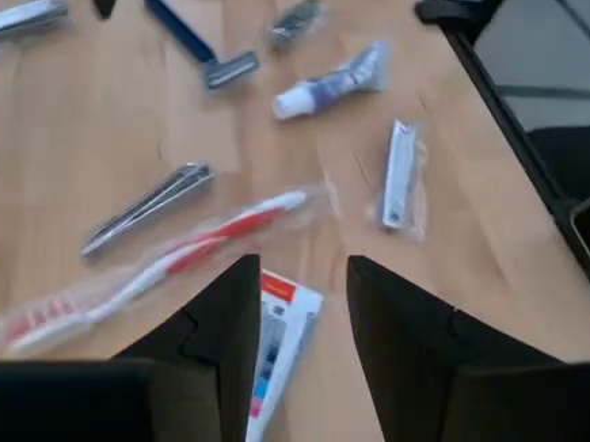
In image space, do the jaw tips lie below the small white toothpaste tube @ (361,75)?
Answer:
Yes.
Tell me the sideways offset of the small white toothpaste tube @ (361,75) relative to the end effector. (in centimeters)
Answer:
Relative to the jaws, the side-to-side position of the small white toothpaste tube @ (361,75) is 5.3 cm to the right.
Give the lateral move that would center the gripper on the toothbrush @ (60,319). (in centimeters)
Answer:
The arm's lateral step to align the jaws with the toothbrush @ (60,319) is 10.0 cm to the left.
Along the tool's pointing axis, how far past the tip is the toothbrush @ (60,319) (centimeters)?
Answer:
The approach depth from the fingertips to the toothbrush @ (60,319) is about 6.5 cm.
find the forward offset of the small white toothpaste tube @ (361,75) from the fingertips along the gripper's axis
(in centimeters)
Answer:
Looking down the gripper's axis, the fingertips are behind the small white toothpaste tube @ (361,75) by 21.2 cm.
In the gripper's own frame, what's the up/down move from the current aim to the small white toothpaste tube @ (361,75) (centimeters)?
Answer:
In the wrist camera image, the vertical offset of the small white toothpaste tube @ (361,75) from the gripper's pointing line is 3.5 cm up.
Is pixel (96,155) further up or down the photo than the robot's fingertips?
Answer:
In the photo, pixel (96,155) appears further up.
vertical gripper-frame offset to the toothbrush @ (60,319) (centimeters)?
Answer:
Measured in the wrist cam image, the toothbrush @ (60,319)'s vertical distance from the end effector's aim line is 5.8 cm down.
